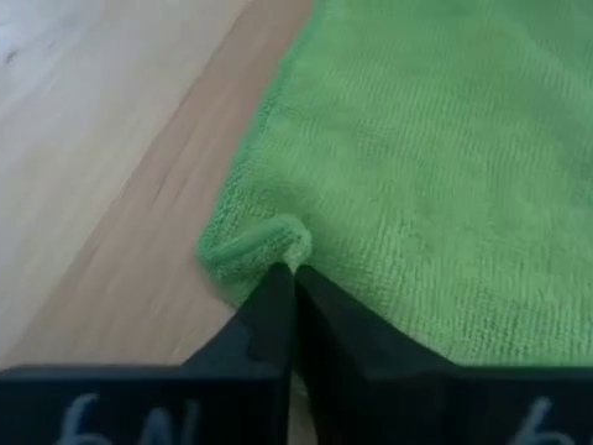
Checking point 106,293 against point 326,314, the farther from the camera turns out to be point 106,293.
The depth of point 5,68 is 130mm.
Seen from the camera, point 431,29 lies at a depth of 155mm.
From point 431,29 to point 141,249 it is 131mm.
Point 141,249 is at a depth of 110mm.
